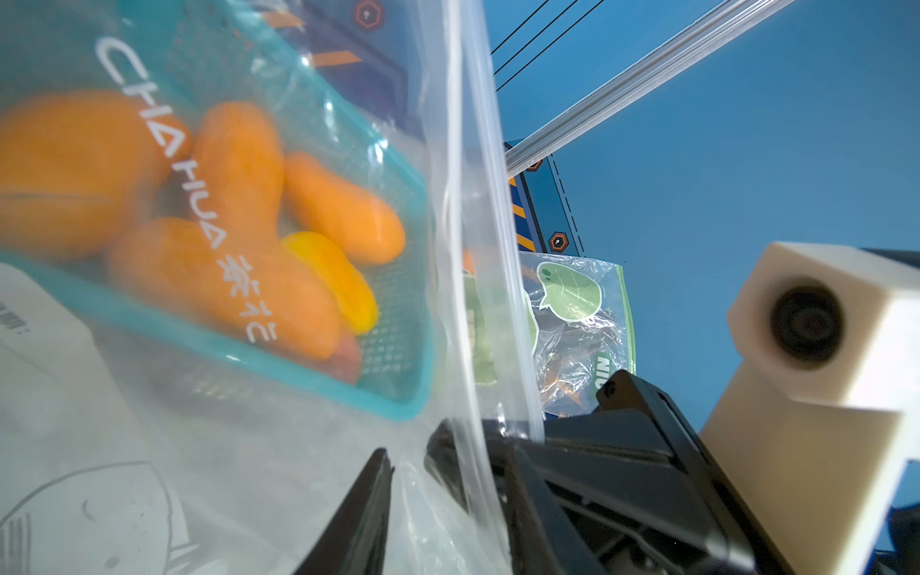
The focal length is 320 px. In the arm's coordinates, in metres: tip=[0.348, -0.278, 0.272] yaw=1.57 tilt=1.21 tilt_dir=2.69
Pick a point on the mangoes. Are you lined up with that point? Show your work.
Mangoes: at (233, 165)
Where the gripper would land if it went straight down: (192, 477)
Error right in the picture ≈ -0.061 m, ignoring height (the point only appears right of the landing spot because of the viewpoint)
Error up in the picture ≈ 0.212 m
Picture right, in the arm's axes = (cos(yaw), sin(yaw)) = (cos(1.57), sin(1.57)) = (0.001, 1.000)
Picture up, in the arm's axes = (-sin(yaw), cos(yaw)) = (-1.000, 0.001)
Move = error right * picture right + error up * picture up = -0.061 * (0.001, 1.000) + 0.212 * (-1.000, 0.001) = (-0.212, -0.061) m
New position = tip + move = (0.348, -0.278) + (-0.212, -0.061) = (0.136, -0.339) m
Length of the move = sqrt((-0.212)^2 + (-0.061)^2) = 0.221 m
Lined up (within 0.02 m)? 0.221 >= 0.02, so no
